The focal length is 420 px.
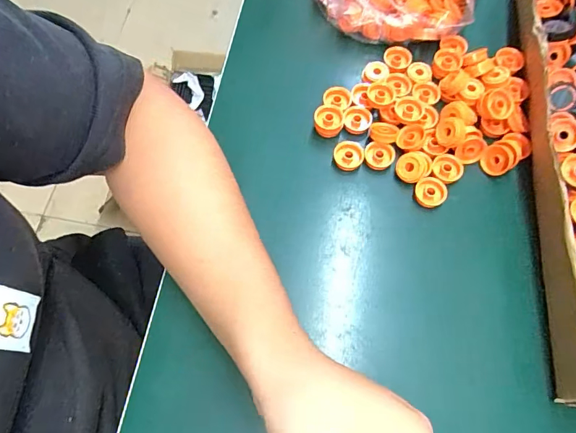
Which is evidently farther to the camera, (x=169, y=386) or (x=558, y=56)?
(x=558, y=56)

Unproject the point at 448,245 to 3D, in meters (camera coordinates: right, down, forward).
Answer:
(0.132, 0.024, 0.343)

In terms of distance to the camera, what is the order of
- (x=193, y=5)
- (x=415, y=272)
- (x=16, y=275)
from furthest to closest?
(x=193, y=5)
(x=415, y=272)
(x=16, y=275)

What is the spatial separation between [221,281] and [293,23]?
11.68 inches

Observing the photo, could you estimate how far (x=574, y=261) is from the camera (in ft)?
0.919

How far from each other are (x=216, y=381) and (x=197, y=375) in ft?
0.050

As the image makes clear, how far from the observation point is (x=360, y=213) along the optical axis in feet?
1.153

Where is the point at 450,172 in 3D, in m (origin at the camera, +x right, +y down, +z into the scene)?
(0.138, -0.038, 0.356)

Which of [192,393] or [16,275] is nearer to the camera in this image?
[16,275]

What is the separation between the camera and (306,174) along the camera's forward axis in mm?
371

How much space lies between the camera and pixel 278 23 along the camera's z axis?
1.398 feet

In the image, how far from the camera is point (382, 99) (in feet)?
1.227

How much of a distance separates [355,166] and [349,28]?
13.9 centimetres

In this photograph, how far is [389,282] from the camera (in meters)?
0.331

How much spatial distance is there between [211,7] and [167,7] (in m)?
0.202

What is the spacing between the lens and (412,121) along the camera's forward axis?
0.365 metres

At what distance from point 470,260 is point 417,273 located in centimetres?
4.4

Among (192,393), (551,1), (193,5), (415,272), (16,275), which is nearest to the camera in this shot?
(16,275)

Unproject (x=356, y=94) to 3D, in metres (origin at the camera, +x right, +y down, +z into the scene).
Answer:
(0.062, -0.111, 0.382)

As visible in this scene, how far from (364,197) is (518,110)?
15.9cm

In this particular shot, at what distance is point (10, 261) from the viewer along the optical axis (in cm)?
25.2

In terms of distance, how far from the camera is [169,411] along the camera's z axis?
30.0cm
